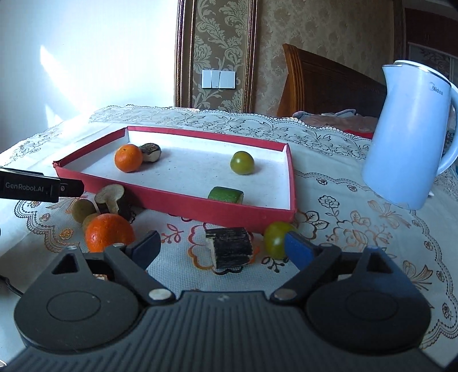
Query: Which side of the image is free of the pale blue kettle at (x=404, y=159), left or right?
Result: Left.
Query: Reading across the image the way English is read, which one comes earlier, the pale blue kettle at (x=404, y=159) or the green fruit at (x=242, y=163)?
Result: The green fruit.
